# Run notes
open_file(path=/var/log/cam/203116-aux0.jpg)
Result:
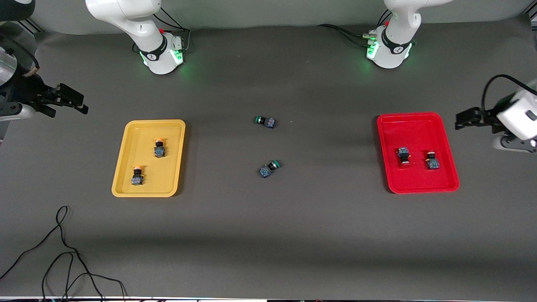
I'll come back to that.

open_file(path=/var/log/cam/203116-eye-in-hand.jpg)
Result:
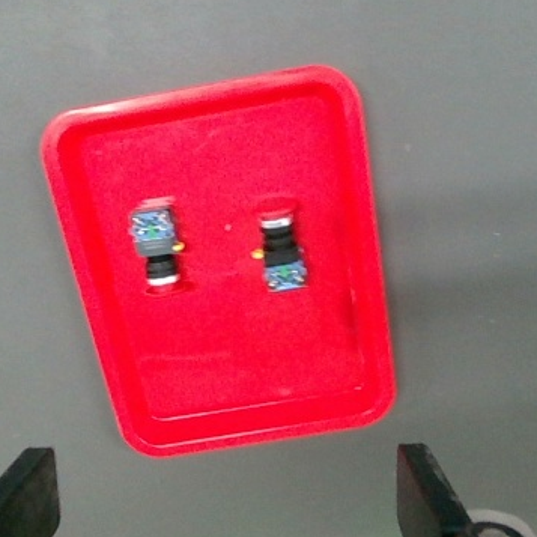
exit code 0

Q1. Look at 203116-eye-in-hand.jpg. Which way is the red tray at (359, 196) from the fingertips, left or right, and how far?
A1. right 8.9 cm

